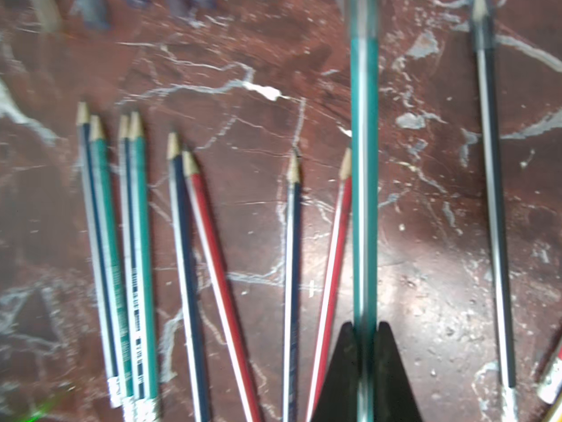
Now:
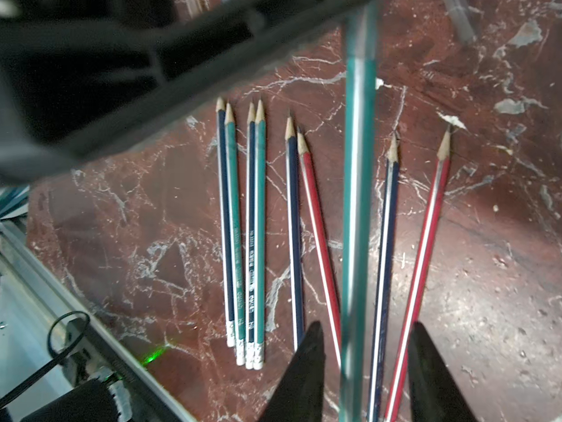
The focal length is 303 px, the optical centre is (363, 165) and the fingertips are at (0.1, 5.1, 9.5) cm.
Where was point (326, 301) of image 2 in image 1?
[228, 341]
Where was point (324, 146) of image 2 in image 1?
[216, 165]
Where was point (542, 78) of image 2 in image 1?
[439, 92]
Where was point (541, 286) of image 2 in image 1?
[447, 304]
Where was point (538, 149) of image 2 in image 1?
[439, 165]
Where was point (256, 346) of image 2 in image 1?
[149, 403]
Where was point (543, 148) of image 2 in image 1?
[444, 164]
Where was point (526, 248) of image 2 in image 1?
[432, 266]
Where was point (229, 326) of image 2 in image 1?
[113, 383]
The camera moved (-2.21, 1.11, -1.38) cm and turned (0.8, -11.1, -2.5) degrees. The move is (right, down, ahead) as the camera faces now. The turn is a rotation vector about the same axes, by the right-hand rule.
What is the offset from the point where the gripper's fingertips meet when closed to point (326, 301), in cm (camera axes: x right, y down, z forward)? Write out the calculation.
In image 1: (228, 341)
Lens distortion: small
Without the rotation = (228, 341) rotated by (-0.8, 11.1, 2.5) degrees = (286, 330)
Shift in x = 286 - 326 = -40 px
Pixels from centre = 286 - 363 = -77 px
Depth = (focal length · move right - pixels from centre · move ahead) / shift = (303 · (-2.21) - (-77) · (-1.38)) / (-40) = (-669.63 - 106.26) / (-40) = -775.89 / (-40) = 19.4 cm
Right of the camera ≈ -2.4 cm
Down from the camera ≈ 8.1 cm
Offset = (right, down, depth) - fingertips = (-2.4, 8.1, 19.4) - (0.1, 5.1, 9.5) = (-2.5, 3.0, 9.9) cm
Is that point where the fingertips would close? no
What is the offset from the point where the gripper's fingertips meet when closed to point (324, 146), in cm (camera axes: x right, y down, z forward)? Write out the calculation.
In image 1: (216, 165)
Lens distortion: small
Without the rotation = (216, 165) rotated by (-0.8, 11.1, 2.5) degrees = (283, 164)
Shift in x = 283 - 324 = -41 px
Pixels from centre = 283 - 363 = -80 px
Depth = (focal length · move right - pixels from centre · move ahead) / shift = (303 · (-2.21) - (-80) · (-1.38)) / (-41) = (-669.63 - 110.4) / (-41) = -780.03 / (-41) = 19.0 cm
Right of the camera = (x - centre x) · depth / focal length = (324 - 363) · 19.0 / 303 = -2.4 cm
Down from the camera = (y - centre y) · depth / focal length = (146 - 165) · 19.0 / 303 = -1.2 cm
Offset = (right, down, depth) - fingertips = (-2.4, -1.2, 19.0) - (0.1, 5.1, 9.5) = (-2.5, -6.3, 9.5) cm
Is that point where the fingertips would close? no
